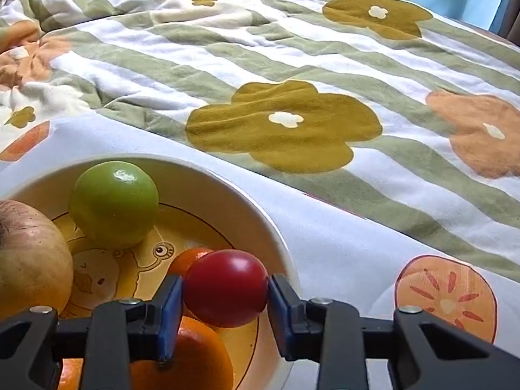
1. After a vertical flip (top swapped with bottom), which half of the image would the green fruit at column 115, row 204 be in, left or right?
[1] left
[2] right
[1] left
2. Tapping the white cloth at column 353, row 245 on its right edge sends it which way, toward the centre or away from the centre of the image?
[1] toward the centre
[2] away from the centre
[1] toward the centre
3. If the green fruit at column 115, row 204 is handed over to where the small red fruit at column 226, row 295 sits, which way does it travel in the image, right or left?
[1] right
[2] left
[1] right
